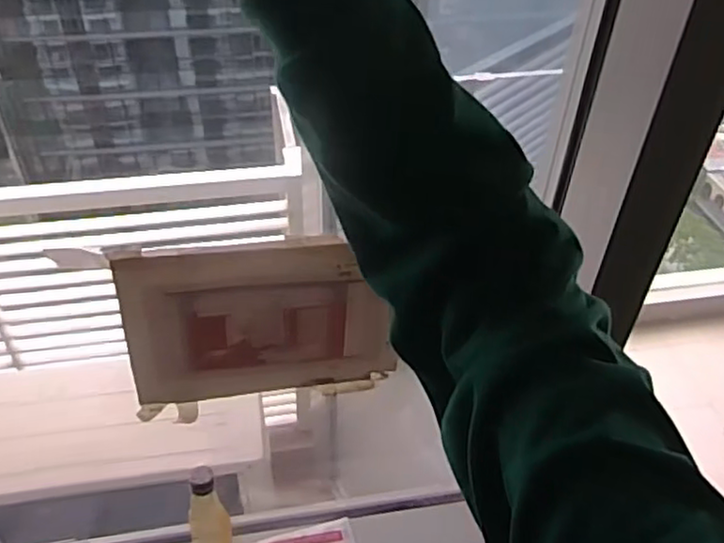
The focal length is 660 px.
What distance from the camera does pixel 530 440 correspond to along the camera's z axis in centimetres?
27.2

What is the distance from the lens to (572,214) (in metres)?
0.662

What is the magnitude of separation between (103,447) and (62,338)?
65.9cm

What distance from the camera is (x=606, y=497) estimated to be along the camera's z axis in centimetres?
25.8

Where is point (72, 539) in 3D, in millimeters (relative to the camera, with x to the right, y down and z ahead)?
(-413, 382, 941)

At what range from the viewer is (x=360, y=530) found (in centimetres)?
99.7

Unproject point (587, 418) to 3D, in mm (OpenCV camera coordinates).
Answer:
(93, 61, 275)

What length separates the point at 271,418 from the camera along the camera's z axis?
7.402 ft

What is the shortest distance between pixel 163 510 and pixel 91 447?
577mm

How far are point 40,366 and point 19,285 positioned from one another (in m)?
0.284

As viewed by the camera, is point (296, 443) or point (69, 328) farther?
point (296, 443)

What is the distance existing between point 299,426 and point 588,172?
190.6cm

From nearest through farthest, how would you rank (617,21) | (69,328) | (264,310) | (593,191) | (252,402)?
(617,21) < (593,191) < (264,310) < (252,402) < (69,328)

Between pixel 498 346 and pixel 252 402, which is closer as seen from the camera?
pixel 498 346

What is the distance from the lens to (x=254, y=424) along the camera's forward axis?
1321mm

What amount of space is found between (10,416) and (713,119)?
202.1 centimetres

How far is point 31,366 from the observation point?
196.9 cm

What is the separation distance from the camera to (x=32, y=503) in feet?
3.061

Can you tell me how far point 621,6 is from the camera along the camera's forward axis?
1.777 ft

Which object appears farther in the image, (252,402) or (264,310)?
(252,402)

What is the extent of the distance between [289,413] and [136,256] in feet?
5.642

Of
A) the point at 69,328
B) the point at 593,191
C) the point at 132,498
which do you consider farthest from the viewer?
the point at 69,328

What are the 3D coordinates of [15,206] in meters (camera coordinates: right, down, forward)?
(-0.913, -0.172, 1.735)
